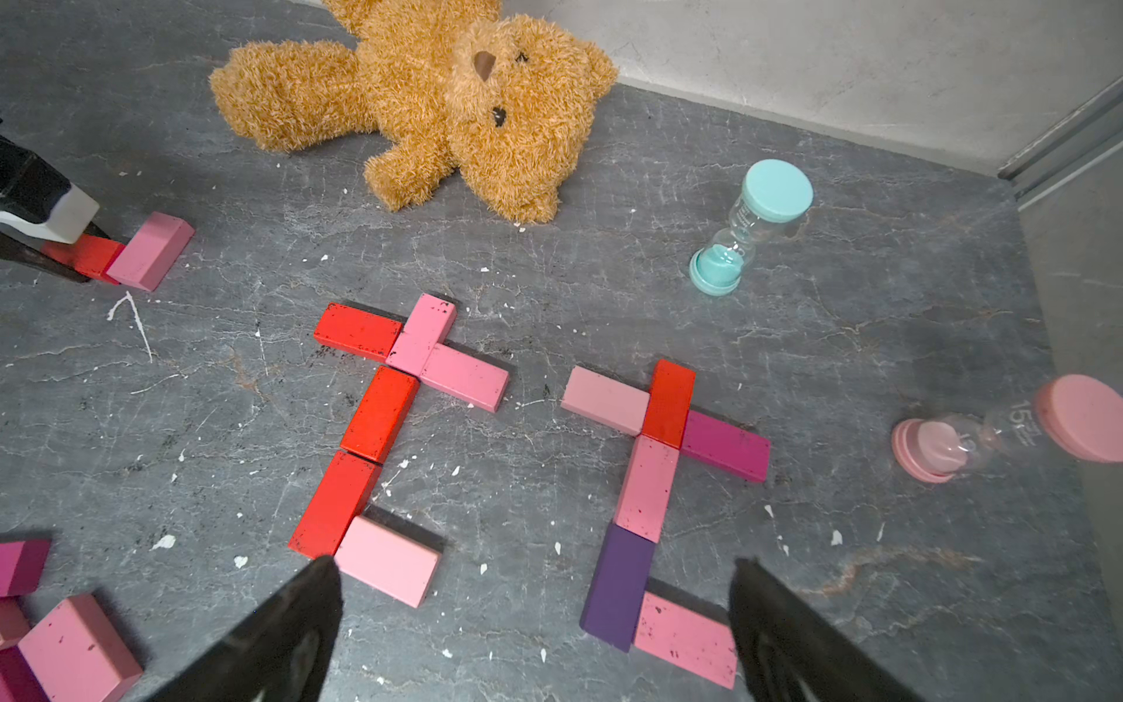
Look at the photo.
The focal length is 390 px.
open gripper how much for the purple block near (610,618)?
32 millimetres

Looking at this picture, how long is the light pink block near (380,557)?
60 millimetres

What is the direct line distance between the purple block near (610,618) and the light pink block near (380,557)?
145 millimetres

